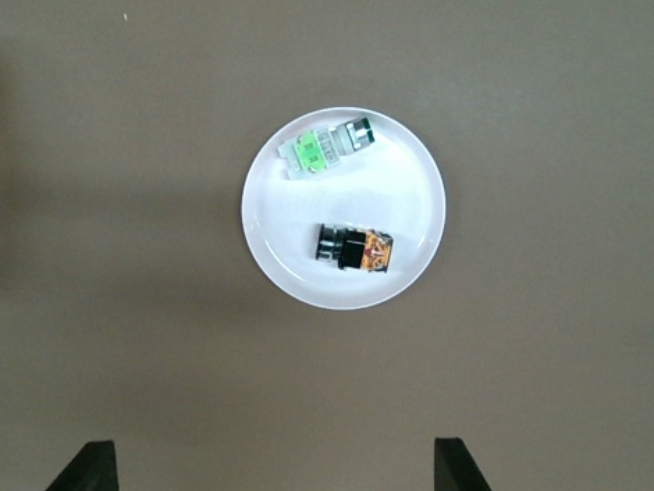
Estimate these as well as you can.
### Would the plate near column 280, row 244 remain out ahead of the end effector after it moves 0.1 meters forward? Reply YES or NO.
YES.

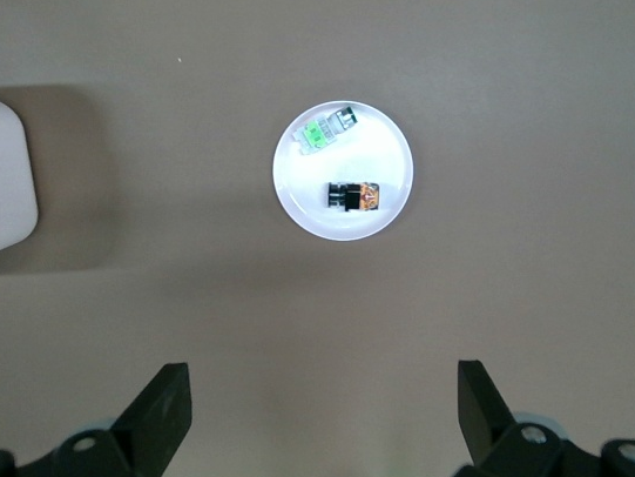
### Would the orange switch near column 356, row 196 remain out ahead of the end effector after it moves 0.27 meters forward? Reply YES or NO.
YES.

